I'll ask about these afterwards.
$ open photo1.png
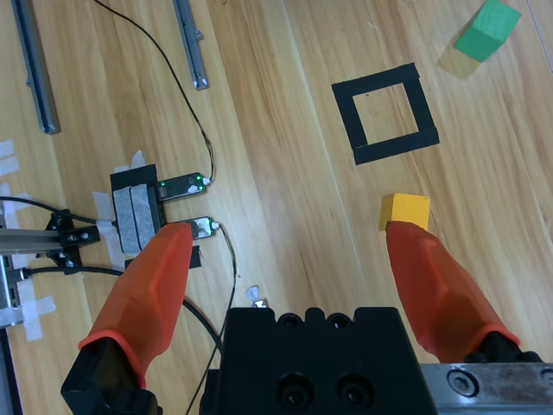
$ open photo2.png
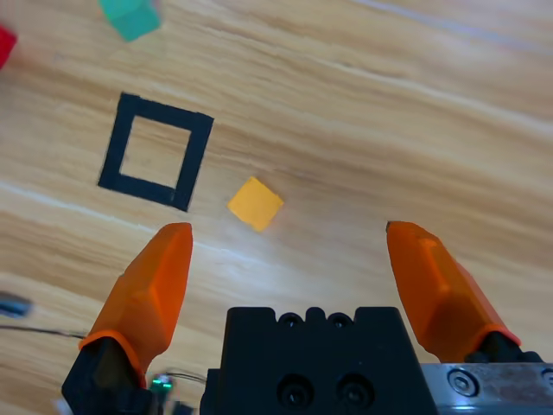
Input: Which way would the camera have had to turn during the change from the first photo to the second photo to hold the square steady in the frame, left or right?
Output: left
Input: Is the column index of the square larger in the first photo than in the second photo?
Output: yes
